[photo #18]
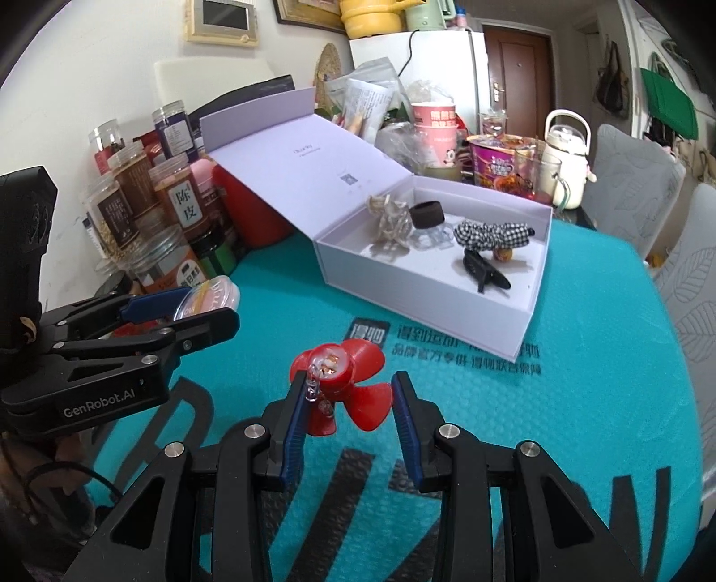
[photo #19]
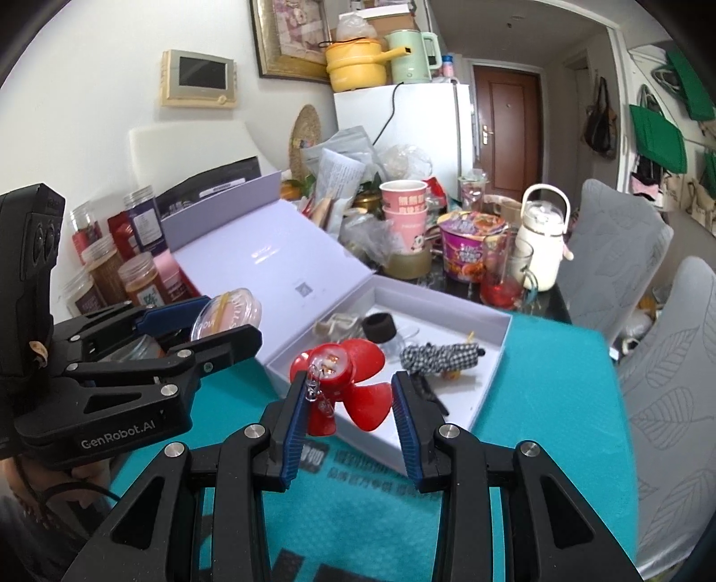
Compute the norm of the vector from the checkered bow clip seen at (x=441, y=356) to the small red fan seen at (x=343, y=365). 220 millimeters.
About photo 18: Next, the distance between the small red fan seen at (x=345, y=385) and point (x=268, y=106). 426 millimeters.
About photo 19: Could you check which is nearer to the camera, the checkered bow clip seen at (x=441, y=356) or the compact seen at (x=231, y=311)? The compact.
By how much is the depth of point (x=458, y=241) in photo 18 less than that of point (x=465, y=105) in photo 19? 430 millimeters.
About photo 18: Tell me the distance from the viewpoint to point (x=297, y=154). 340 millimeters.
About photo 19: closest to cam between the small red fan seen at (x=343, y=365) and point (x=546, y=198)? The small red fan seen at (x=343, y=365).
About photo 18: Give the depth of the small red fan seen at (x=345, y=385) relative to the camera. 104 millimeters.
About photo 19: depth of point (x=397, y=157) 659 millimeters.
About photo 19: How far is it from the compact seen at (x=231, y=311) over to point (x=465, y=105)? 1009 millimeters.
